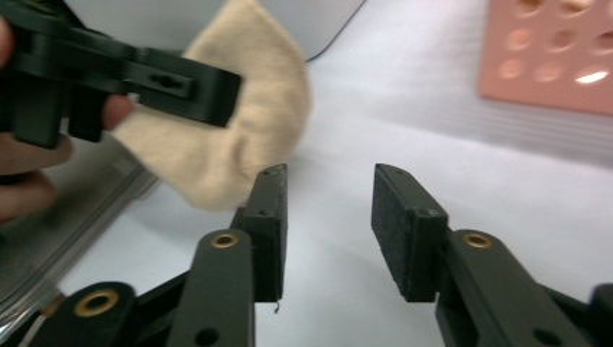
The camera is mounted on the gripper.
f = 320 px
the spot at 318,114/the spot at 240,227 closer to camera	the spot at 240,227
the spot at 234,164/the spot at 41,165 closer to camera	the spot at 234,164
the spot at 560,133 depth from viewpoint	14.7 centimeters
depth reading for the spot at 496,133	15.6 centimeters
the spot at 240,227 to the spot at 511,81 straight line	15.4 centimeters
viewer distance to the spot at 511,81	15.5 centimeters
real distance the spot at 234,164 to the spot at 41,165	11.4 centimeters
